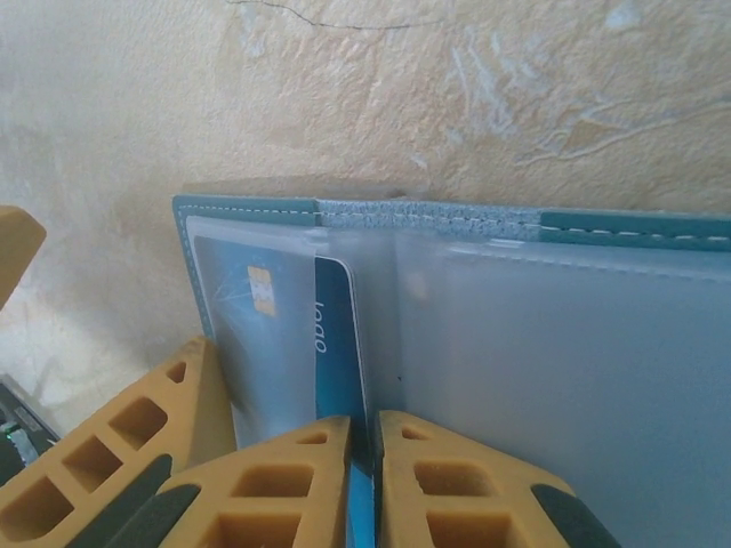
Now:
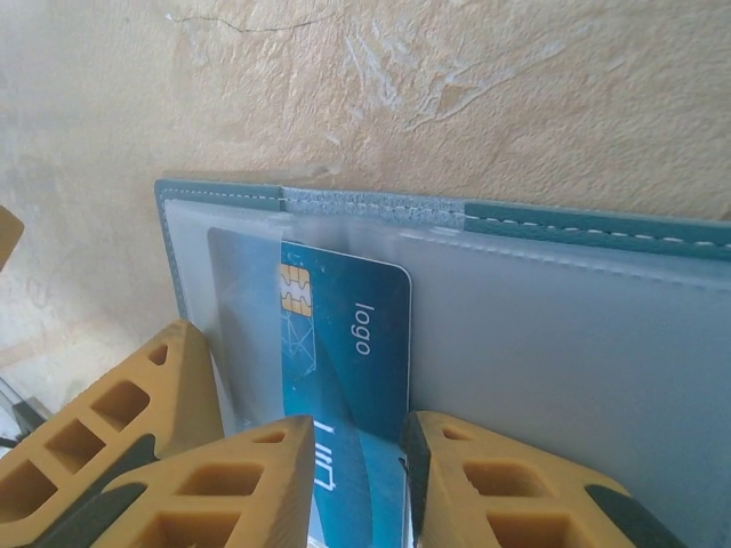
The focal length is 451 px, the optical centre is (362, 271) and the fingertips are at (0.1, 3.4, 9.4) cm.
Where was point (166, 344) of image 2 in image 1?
[184, 361]
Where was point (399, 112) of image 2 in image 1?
[511, 143]
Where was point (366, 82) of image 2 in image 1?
[472, 104]
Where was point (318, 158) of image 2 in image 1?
[395, 179]
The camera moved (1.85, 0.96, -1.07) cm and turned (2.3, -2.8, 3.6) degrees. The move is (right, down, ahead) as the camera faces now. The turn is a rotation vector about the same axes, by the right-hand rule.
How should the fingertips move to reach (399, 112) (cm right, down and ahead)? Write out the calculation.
Match in image 1: (511, 143)
Lens distortion: small
Without the rotation = (511, 143) rotated by (-2.3, 2.8, -3.6) degrees = (526, 151)
Disparity in x = 526 - 399 = 127 px
Pixels from centre = 526 - 362 = 164 px
Depth = (focal length · move right - pixels from centre · move ahead) / disparity = (451 · 1.85 - 164 · (-1.07)) / 127 = (834.35 - (-175.48)) / 127 = 1009.83 / 127 = 8.0 cm
Right of the camera = (x - centre x) · depth / focal length = (399 - 362) · 8.0 / 451 = 0.7 cm
Down from the camera = (y - centre y) · depth / focal length = (112 - 271) · 8.0 / 451 = -2.8 cm
Offset = (right, down, depth) - fingertips = (0.7, -2.8, 8.0) - (0.1, 3.4, 9.4) = (0.6, -6.2, -1.4) cm
Would the fingertips close on that exact spot? no
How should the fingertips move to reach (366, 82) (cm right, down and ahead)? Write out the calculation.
Match in image 1: (472, 104)
Lens distortion: small
Without the rotation = (472, 104) rotated by (-2.3, 2.8, -3.6) degrees = (484, 115)
Disparity in x = 484 - 366 = 118 px
Pixels from centre = 484 - 362 = 122 px
Depth = (focal length · move right - pixels from centre · move ahead) / disparity = (451 · 1.85 - 122 · (-1.07)) / 118 = (834.35 - (-130.54)) / 118 = 964.89 / 118 = 8.2 cm
Right of the camera = (x - centre x) · depth / focal length = (366 - 362) · 8.2 / 451 = 0.1 cm
Down from the camera = (y - centre y) · depth / focal length = (82 - 271) · 8.2 / 451 = -3.4 cm
Offset = (right, down, depth) - fingertips = (0.1, -3.4, 8.2) - (0.1, 3.4, 9.4) = (0.0, -6.8, -1.2) cm
Would the fingertips close on that exact spot? no
